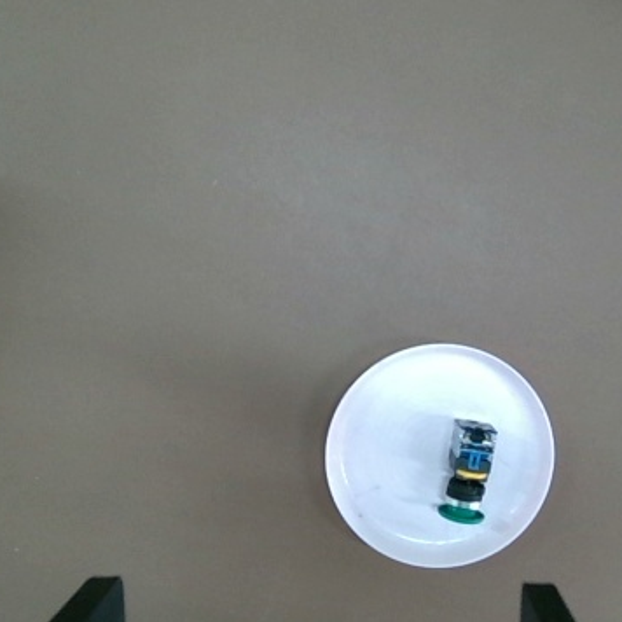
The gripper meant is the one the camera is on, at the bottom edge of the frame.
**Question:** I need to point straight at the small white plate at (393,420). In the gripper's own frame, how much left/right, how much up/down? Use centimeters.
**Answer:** Right by 3.2 centimeters, down by 4.2 centimeters.

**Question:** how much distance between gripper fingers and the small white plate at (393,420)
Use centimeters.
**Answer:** 39.5 centimeters.

